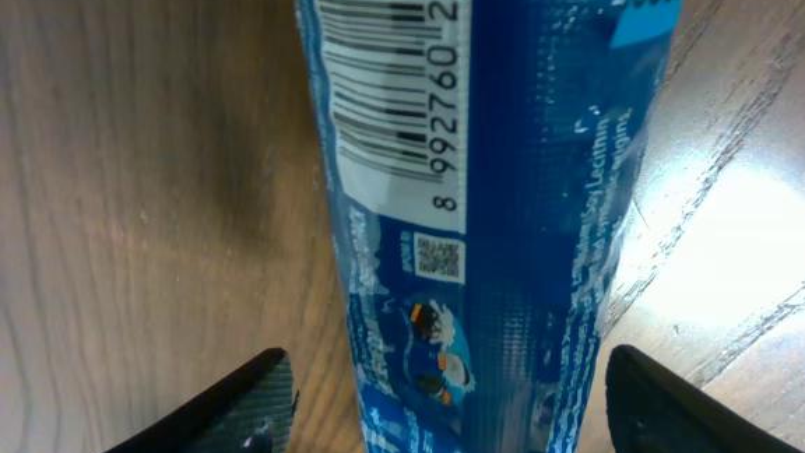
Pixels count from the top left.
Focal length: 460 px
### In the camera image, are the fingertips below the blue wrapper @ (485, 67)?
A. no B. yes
B

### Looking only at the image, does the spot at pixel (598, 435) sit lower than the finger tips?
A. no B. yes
B

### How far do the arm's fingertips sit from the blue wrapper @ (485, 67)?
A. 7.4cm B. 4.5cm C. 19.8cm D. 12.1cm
A

